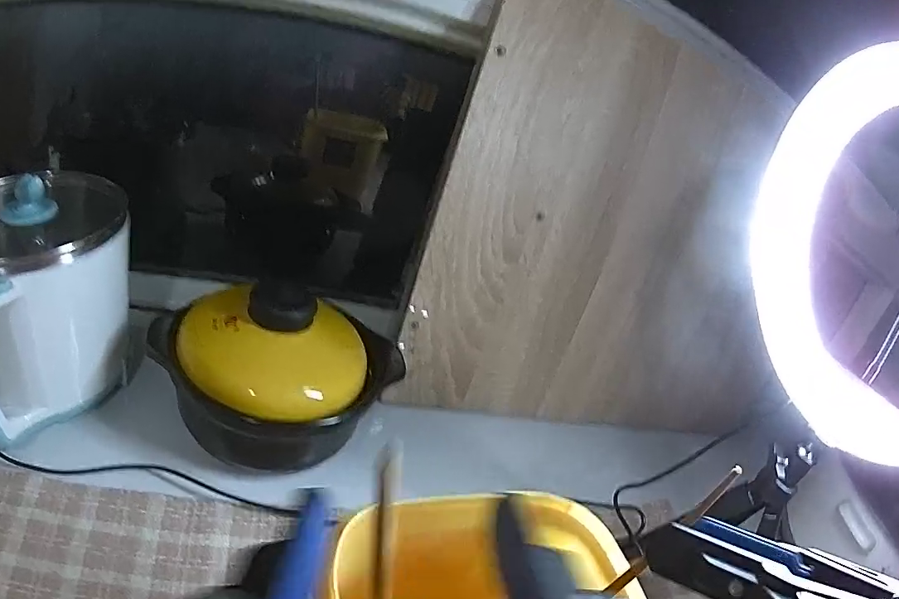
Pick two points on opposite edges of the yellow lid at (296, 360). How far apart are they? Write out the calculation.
True size ≈ 14.4 cm
Edges: (176, 337), (367, 374)
Size in the image = √((367 − 176)² + (374 − 337)²) = 195 px
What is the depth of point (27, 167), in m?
0.383
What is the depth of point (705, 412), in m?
0.612
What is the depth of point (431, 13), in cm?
33.1
